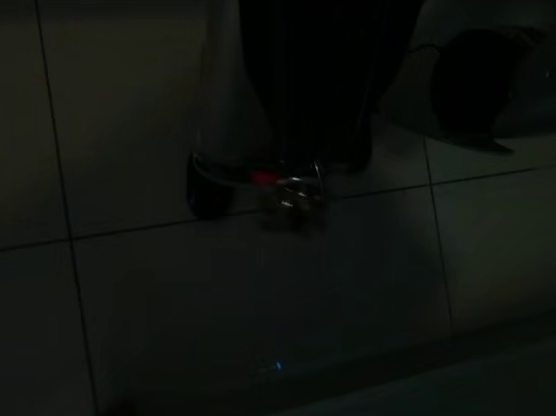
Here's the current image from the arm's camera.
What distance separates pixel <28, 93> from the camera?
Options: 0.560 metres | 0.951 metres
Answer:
0.560 metres
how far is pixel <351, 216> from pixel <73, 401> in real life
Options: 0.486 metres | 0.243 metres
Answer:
0.486 metres
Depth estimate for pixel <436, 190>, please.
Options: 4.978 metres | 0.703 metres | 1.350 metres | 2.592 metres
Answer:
0.703 metres
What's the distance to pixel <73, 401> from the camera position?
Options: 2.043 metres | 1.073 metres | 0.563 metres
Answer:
0.563 metres
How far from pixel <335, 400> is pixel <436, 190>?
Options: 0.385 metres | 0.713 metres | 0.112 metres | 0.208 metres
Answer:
0.385 metres
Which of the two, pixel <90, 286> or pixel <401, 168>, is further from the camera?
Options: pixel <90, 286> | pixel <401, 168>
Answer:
pixel <401, 168>
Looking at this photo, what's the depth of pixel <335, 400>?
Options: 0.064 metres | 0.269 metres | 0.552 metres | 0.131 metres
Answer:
0.552 metres
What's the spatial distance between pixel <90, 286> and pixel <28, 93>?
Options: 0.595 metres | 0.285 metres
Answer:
0.285 metres
